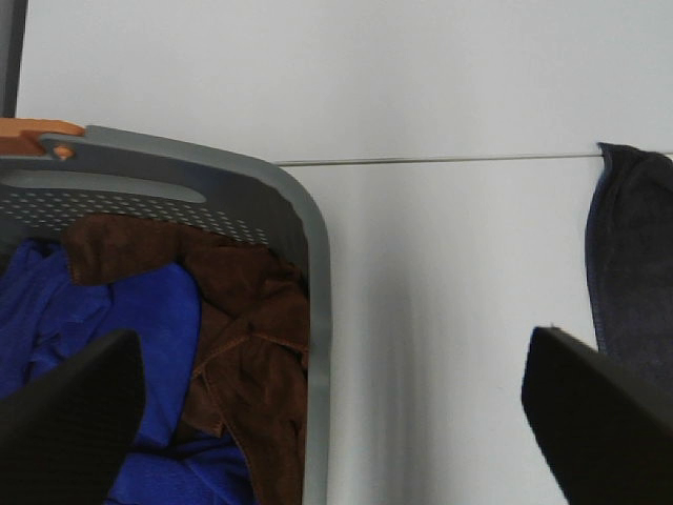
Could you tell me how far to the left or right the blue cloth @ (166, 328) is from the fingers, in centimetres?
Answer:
10.7 cm left
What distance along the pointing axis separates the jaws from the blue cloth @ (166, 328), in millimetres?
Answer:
197 mm
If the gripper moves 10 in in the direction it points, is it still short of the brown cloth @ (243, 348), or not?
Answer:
No
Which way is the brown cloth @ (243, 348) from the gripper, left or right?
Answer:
Left
